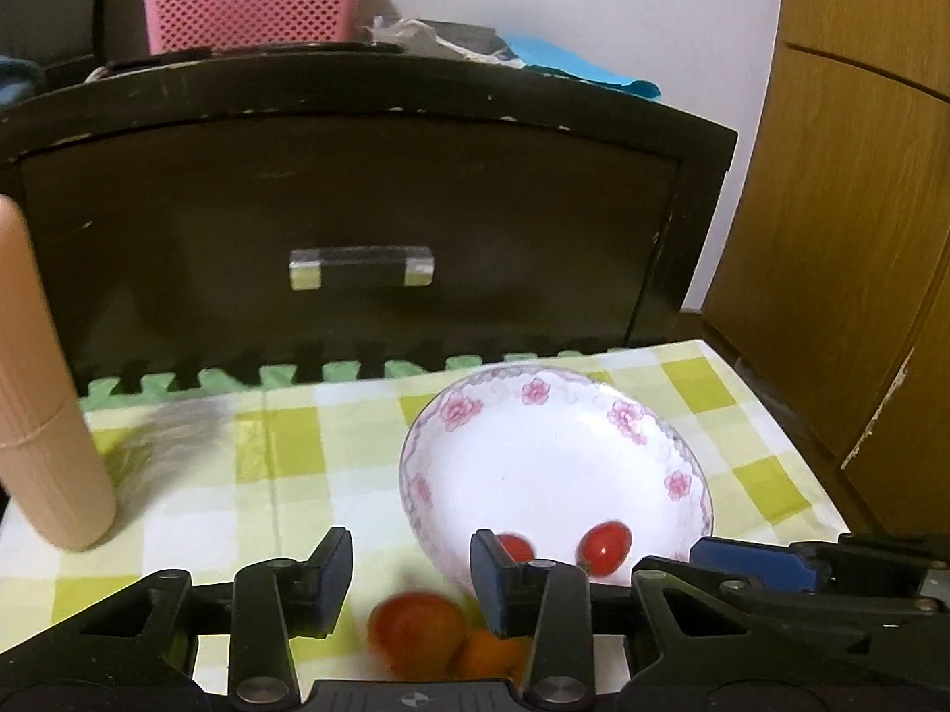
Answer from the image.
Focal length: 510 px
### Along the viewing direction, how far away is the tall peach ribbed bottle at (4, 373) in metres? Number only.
0.152

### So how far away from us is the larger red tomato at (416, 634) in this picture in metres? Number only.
0.200

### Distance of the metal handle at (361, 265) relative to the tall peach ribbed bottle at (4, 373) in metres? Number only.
0.215

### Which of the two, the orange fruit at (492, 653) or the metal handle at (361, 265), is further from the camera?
metal handle

